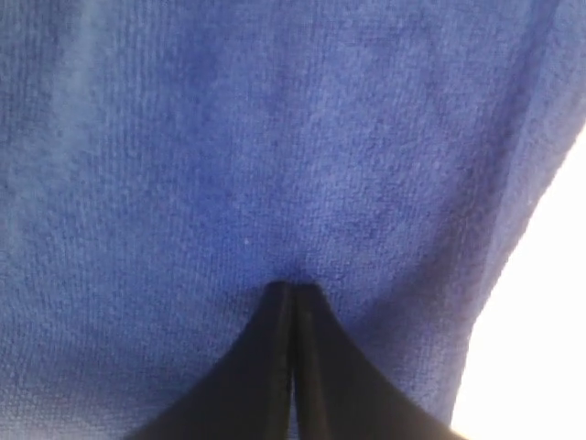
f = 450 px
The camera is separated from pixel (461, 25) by 3.7 inches.
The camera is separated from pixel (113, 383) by 4.6 inches.
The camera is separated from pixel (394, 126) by 3.9 inches.
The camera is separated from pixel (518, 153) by 4.1 inches.
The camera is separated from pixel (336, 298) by 4.6 inches.
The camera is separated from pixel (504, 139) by 4.1 inches.
